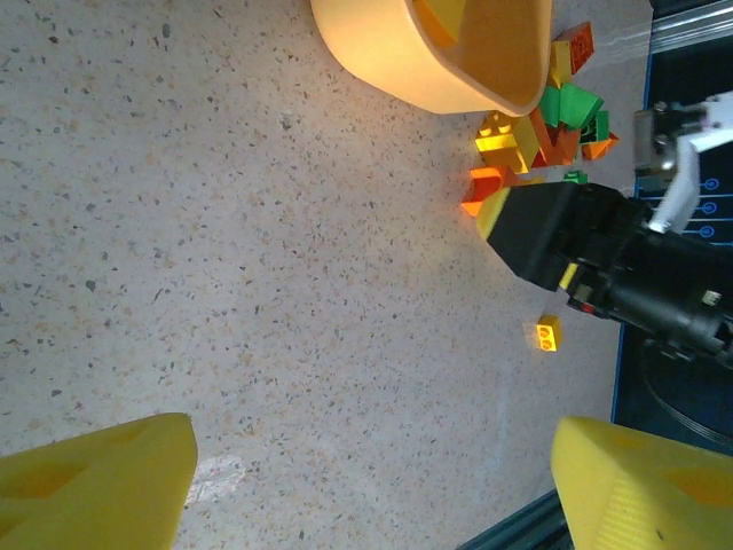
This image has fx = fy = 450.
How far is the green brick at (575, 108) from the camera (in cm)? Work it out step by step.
Real size ≈ 3.3 cm
Edges: (560, 100), (593, 117)
Size in the image = sqrt((593 - 560)^2 + (117 - 100)^2) = 37 px
Distance from the camera = focal length * real size / size in the image = 450 * 3.3 / 37 = 40.1 cm
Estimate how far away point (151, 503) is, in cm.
7.7
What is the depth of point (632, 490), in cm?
6.6
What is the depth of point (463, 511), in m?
0.371
